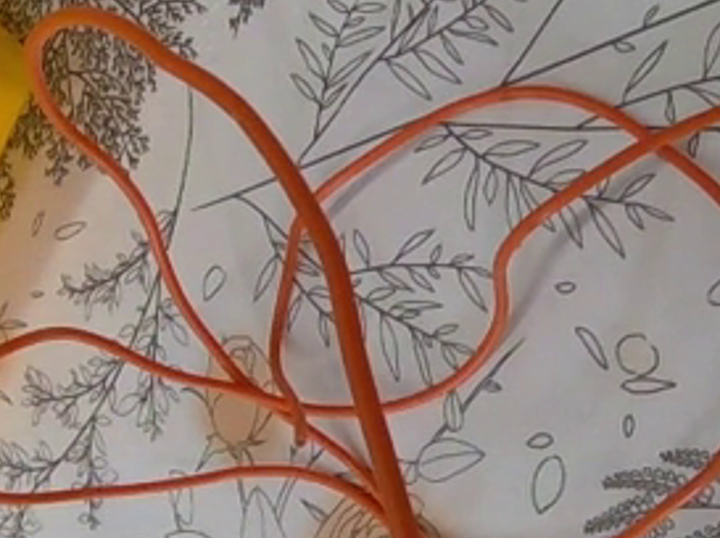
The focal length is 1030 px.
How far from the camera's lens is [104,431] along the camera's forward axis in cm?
20.3

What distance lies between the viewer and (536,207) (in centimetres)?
14.6

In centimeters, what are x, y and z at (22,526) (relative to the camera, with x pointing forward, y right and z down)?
(21.9, -6.9, 5.3)

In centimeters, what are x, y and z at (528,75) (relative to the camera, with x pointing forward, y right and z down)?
(14.7, 2.4, -2.8)

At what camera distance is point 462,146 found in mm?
153

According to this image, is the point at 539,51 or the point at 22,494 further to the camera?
the point at 22,494

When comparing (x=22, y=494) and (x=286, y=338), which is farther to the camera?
(x=22, y=494)

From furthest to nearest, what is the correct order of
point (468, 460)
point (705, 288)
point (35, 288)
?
point (35, 288), point (468, 460), point (705, 288)

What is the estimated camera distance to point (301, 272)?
172 mm

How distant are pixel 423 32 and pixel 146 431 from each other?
91 millimetres

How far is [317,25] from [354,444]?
6.8 centimetres

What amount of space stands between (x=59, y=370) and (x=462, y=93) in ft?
0.344

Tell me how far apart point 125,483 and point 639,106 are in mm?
121

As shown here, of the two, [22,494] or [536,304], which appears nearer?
[536,304]

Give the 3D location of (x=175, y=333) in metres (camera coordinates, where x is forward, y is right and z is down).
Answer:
(0.190, -0.033, 0.012)

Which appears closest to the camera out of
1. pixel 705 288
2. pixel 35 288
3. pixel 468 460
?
pixel 705 288

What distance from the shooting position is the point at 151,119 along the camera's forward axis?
19.1cm

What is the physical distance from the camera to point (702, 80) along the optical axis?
0.432 feet

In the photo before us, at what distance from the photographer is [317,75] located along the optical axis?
0.554 ft

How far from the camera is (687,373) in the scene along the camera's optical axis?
0.134 m

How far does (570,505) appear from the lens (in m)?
0.145

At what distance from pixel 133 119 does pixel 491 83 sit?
0.075m
